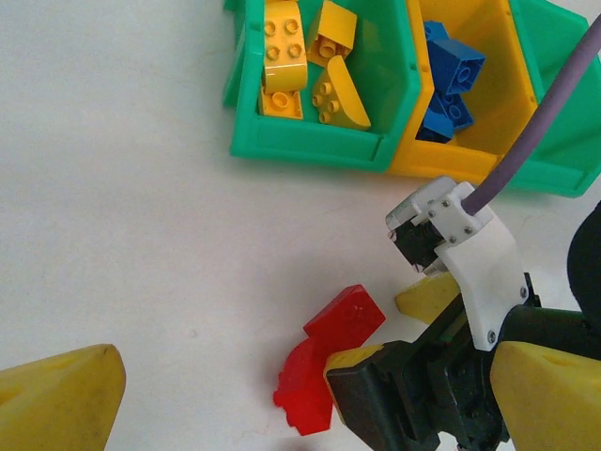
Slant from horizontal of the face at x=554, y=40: 74 degrees
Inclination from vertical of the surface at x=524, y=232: 90 degrees
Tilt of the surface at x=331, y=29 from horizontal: 2 degrees
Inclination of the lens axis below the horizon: 62 degrees
